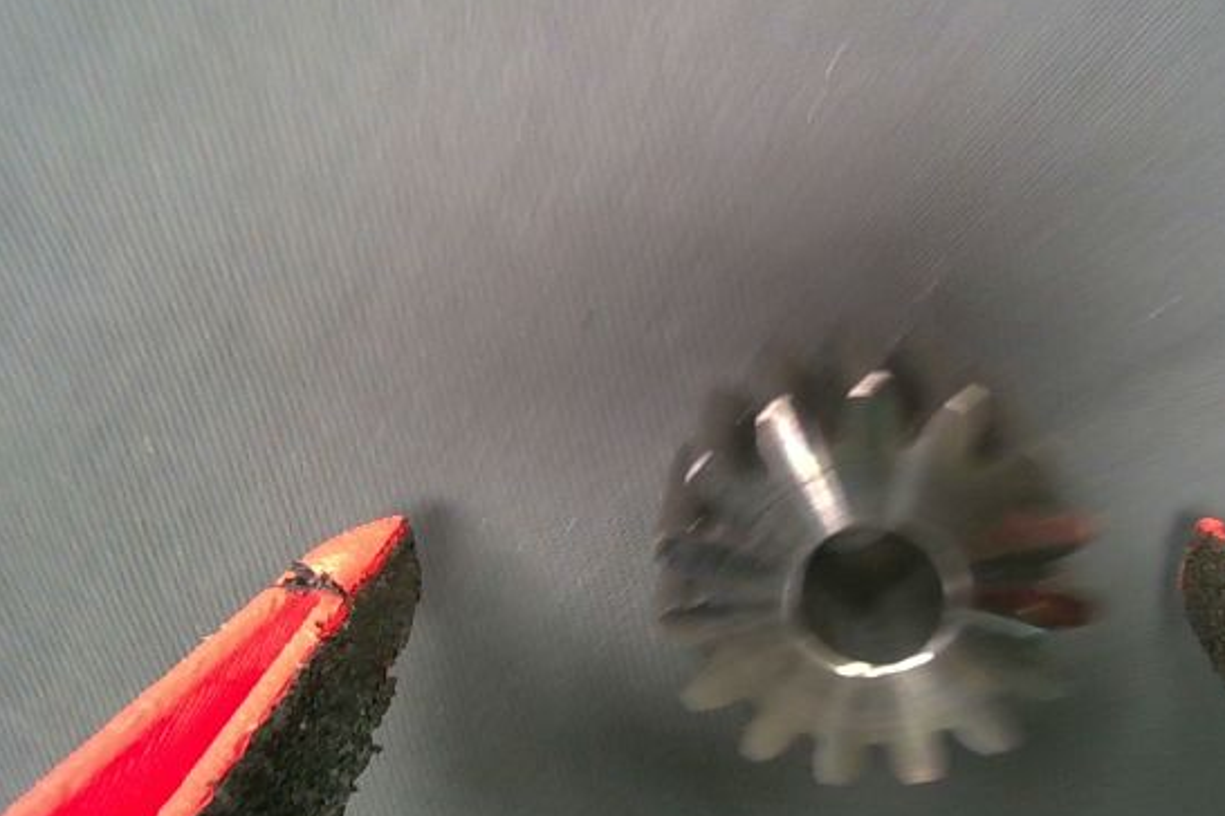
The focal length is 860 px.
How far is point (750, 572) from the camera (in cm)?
7.9
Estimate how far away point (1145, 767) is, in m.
0.109
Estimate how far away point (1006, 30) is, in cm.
9.1
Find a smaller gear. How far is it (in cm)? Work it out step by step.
Pixel: (873, 476)
Edge pixels: (656, 597), (1075, 552)
Apparent size = sqrt((1075 - 656)^2 + (597 - 552)^2) = 421 px
Physical size ≈ 3.9 cm
Depth = focal length * physical size / apparent size = 860 * 3.9 / 421 = 8.0 cm
